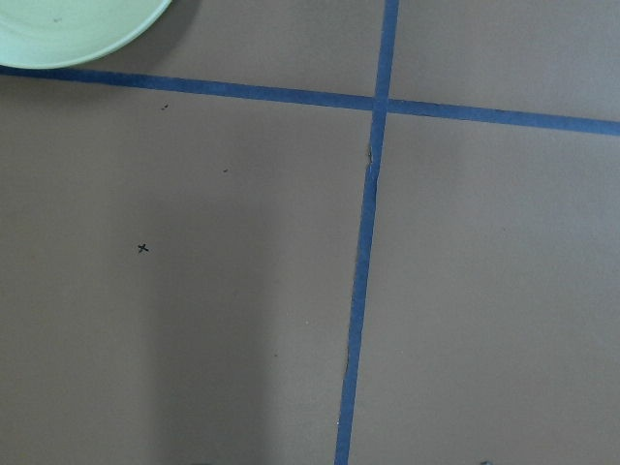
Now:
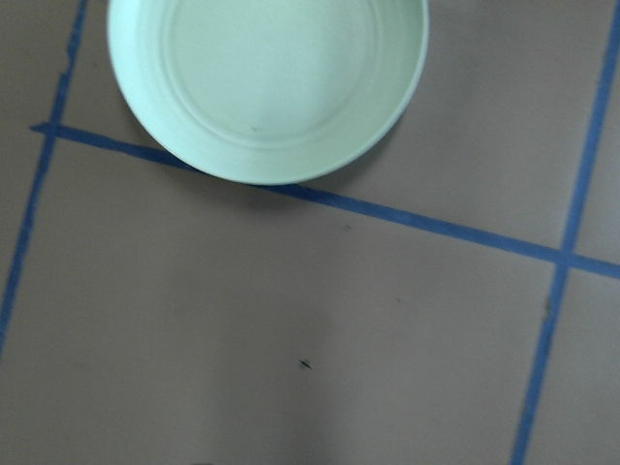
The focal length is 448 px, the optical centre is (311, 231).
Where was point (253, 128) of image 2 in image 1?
[52, 19]
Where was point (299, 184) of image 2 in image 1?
[110, 70]
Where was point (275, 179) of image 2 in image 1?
[71, 61]
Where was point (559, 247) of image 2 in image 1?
[374, 95]
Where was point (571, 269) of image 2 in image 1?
[387, 113]
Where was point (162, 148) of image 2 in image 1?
out of view
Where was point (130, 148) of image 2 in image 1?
out of view
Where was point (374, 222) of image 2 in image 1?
[191, 97]
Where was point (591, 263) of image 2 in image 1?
[406, 105]
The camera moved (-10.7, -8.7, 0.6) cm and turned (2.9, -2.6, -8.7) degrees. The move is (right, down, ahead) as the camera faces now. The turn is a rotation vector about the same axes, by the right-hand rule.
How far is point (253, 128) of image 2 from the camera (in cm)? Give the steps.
Match in image 1: (52, 19)
Lens distortion: small
Without the rotation = (52, 19) rotated by (-2.9, 2.6, 8.7) degrees = (115, 17)
Disparity in x = 115 - 253 = -138 px
Pixels from centre = 115 - 311 = -196 px
Depth = (focal length * move right - pixels from centre * move ahead) / disparity = (448 * (-10.7) - (-196) * 0.6) / (-138) = (-4793.6 - (-117.6)) / (-138) = -4676 / (-138) = 33.9 cm
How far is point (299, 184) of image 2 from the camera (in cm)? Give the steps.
Match in image 1: (110, 70)
Lens distortion: small
Without the rotation = (110, 70) rotated by (-2.9, 2.6, 8.7) degrees = (161, 72)
Disparity in x = 161 - 299 = -138 px
Pixels from centre = 161 - 311 = -150 px
Depth = (focal length * move right - pixels from centre * move ahead) / disparity = (448 * (-10.7) - (-150) * 0.6) / (-138) = (-4793.6 - (-90)) / (-138) = -4703.6 / (-138) = 34.1 cm
